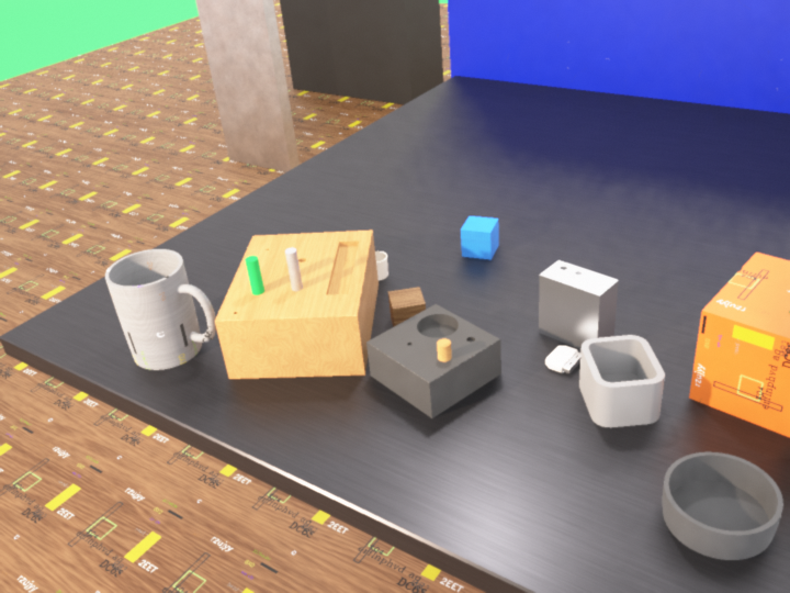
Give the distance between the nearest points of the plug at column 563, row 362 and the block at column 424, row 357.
4.9 cm
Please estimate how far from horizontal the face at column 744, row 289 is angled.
0 deg
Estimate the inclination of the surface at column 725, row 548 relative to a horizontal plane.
87 deg
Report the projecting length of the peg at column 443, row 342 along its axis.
1.8 cm
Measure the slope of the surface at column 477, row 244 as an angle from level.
90 deg
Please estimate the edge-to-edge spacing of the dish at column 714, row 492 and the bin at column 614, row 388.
7.6 cm
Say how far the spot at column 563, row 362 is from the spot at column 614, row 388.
10.4 cm
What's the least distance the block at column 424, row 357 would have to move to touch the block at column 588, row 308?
8.5 cm
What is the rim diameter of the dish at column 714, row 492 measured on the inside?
8.3 cm
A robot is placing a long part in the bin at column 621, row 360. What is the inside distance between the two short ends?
6.5 cm
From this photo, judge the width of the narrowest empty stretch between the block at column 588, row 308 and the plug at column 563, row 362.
1.3 cm
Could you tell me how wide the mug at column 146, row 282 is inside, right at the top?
7.8 cm
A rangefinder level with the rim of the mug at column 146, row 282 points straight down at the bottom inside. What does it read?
10.8 cm
